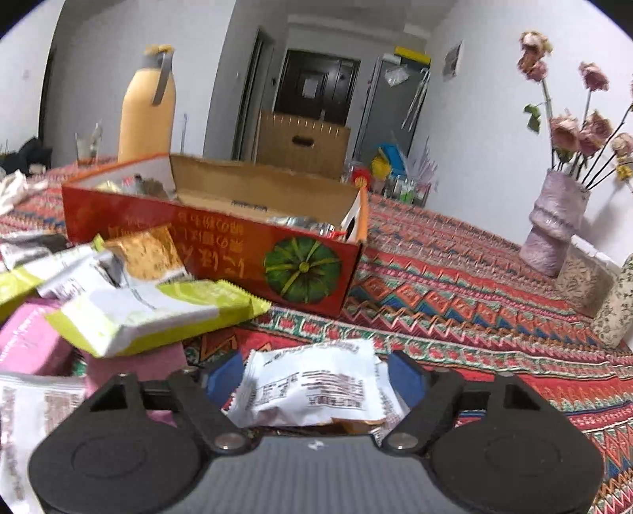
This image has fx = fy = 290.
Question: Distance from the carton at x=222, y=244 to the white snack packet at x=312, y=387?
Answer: around 135 millimeters

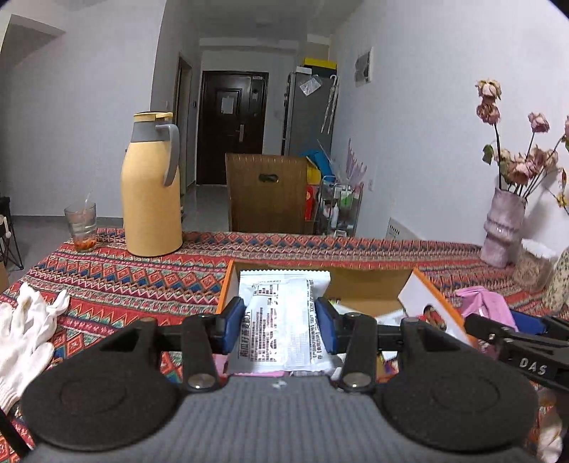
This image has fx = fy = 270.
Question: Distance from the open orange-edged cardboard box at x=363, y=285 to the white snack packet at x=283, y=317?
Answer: around 338 millimeters

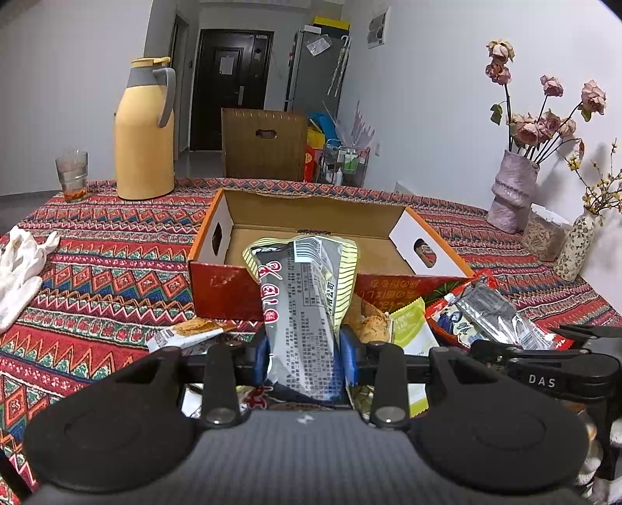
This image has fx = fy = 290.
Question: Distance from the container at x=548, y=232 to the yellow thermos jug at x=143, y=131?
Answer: around 973 millimeters

